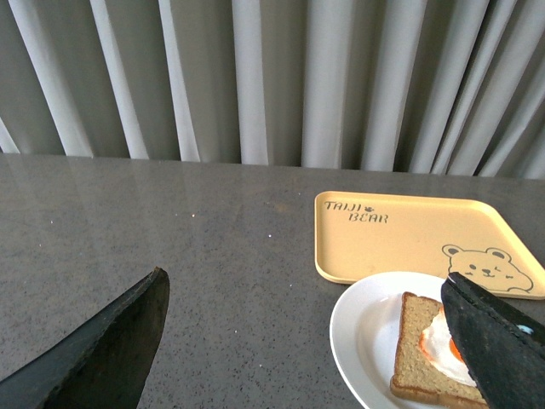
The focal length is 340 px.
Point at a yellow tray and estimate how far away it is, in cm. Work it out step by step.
Position in the image: (368, 234)
Opposite edges: (315, 234), (529, 251)
Size in pixels = sqrt((529 - 315)^2 + (251 - 234)^2) = 215 px
Real size ≈ 30.4 cm
Depth = focal length * real size / size in pixels = 340 * 30.4 / 215 = 48.1 cm
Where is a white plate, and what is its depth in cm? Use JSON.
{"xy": [364, 327], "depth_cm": 36.3}
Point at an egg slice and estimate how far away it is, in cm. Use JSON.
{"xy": [436, 344], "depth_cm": 31.9}
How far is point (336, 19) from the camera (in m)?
0.552
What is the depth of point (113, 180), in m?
0.677
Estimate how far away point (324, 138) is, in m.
0.679
